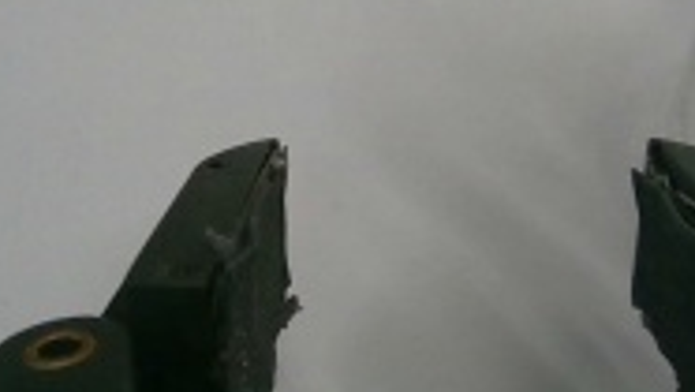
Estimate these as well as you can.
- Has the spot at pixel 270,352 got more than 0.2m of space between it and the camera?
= no
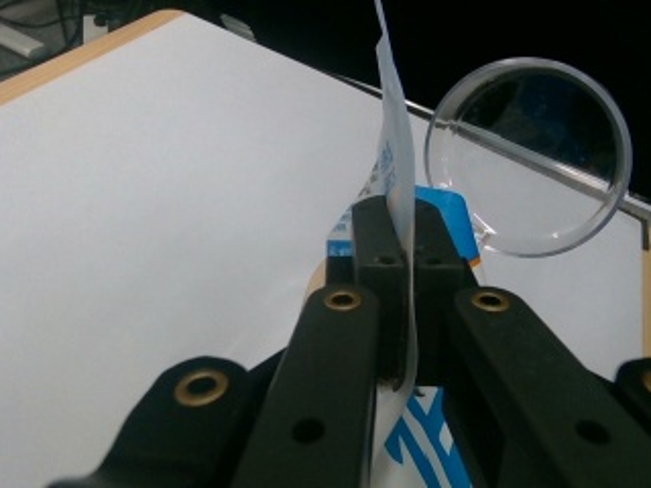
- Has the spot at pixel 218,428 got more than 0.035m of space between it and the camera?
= yes
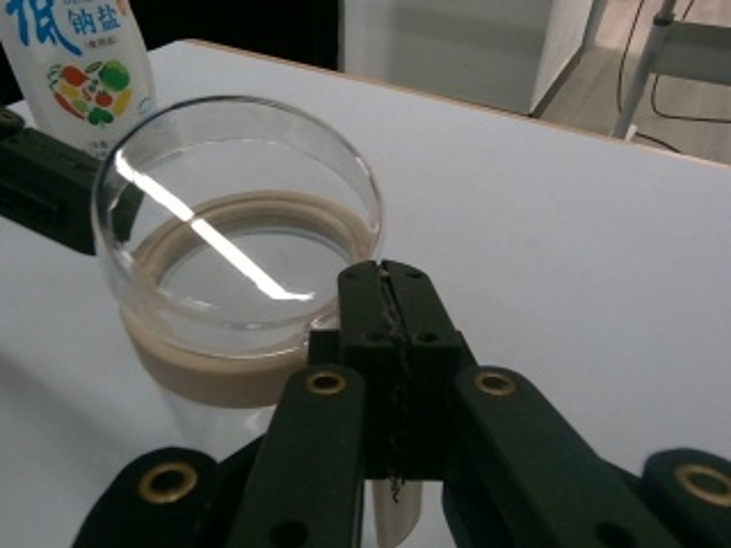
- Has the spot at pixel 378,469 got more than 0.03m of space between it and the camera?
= yes
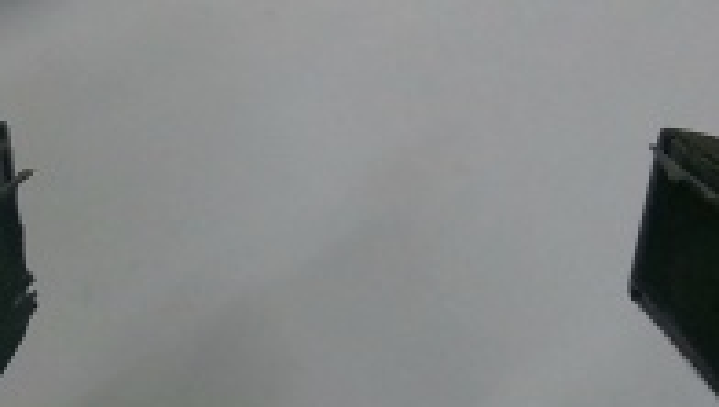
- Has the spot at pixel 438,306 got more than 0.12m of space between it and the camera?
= yes
